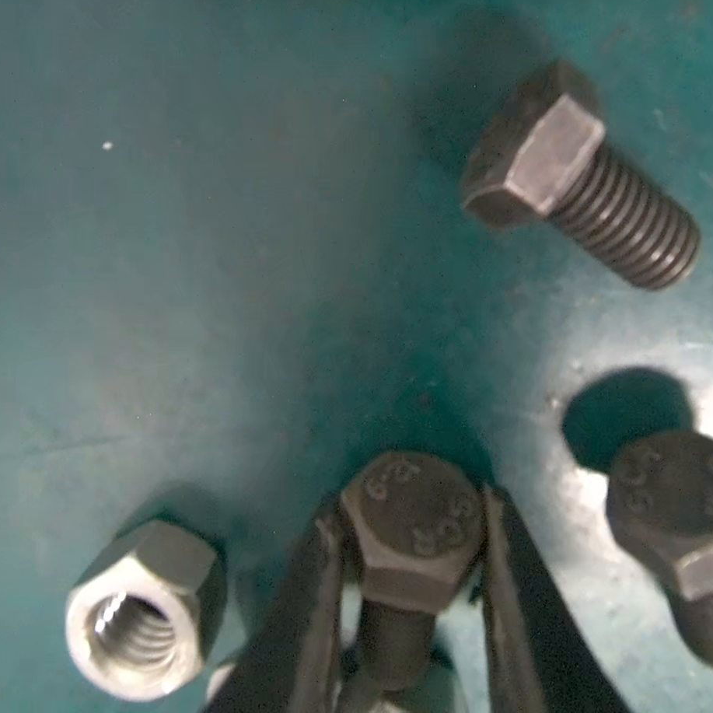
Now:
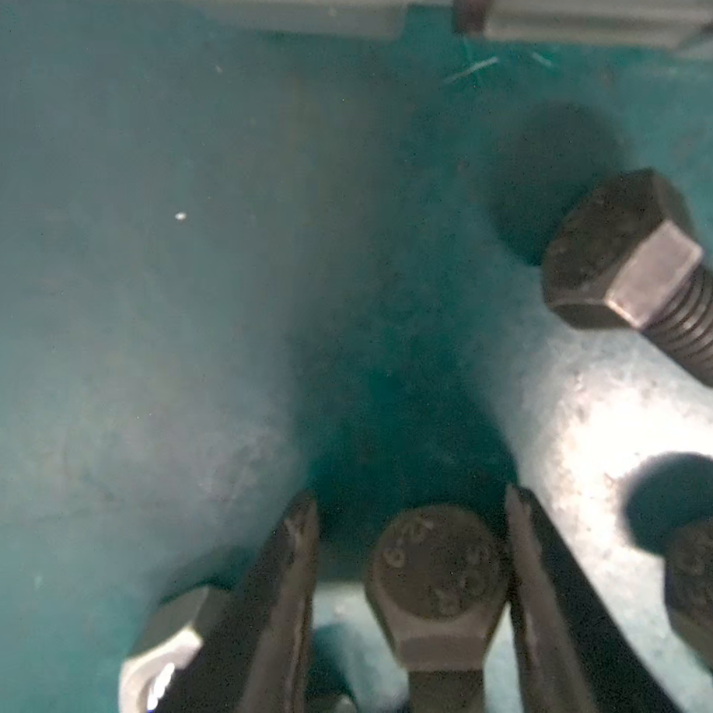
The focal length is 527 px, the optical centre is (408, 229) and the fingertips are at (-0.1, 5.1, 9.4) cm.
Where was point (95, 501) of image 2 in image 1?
[43, 439]
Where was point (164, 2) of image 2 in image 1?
out of view
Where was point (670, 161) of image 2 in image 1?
[595, 61]
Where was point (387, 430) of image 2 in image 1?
[326, 353]
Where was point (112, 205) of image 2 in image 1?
[43, 141]
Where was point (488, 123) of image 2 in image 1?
[408, 34]
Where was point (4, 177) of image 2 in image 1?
out of view
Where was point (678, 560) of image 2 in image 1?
[620, 474]
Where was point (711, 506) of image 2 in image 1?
[659, 421]
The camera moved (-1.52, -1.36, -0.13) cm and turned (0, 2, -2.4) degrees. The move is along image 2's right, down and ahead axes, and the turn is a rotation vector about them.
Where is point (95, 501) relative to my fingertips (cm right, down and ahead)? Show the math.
Match in image 1: (43, 439)
Lens distortion: small
Without the rotation = (43, 439) rotated by (0, -2, 2.4) degrees = (6, 428)
Parallax in x = 6 - 95 = -89 px
Pixels from centre = 6 - 408 = -402 px
Depth = (focal length * move right - pixels from centre * move ahead) / parallax = (527 * (-1.52) - (-402) * (-0.13)) / (-89) = (-801.04 - 52.26) / (-89) = -853.3 / (-89) = 9.6 cm
Right of the camera ≈ -5.7 cm
Down from the camera ≈ 4.7 cm
Offset = (right, down, depth) - fingertips = (-5.7, 4.7, 9.6) - (-0.1, 5.1, 9.4) = (-5.6, -0.4, 0.2) cm
Would the fingertips close on that exact spot? no
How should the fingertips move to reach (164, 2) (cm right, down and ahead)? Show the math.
Match in image 1: out of view, so can't triangulate
Estimated depth ≈ 8.5 cm
Right of the camera ≈ -4.0 cm
Down from the camera ≈ -3.4 cm
Offset = (right, down, depth) - fingertips = (-4.0, -3.4, 8.5) - (-0.1, 5.1, 9.4) = (-3.9, -8.5, -0.9) cm
Would the fingertips close on that exact spot? no
